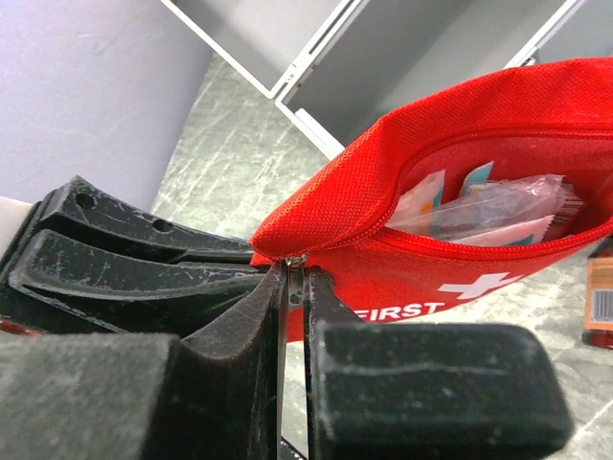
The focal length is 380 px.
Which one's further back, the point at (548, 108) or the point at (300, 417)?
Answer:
The point at (300, 417)
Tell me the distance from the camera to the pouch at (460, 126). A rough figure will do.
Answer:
14 cm
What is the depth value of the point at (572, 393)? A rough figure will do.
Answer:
3 cm
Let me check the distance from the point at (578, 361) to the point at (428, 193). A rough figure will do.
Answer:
22 cm
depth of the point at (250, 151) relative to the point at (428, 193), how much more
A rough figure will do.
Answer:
37 cm
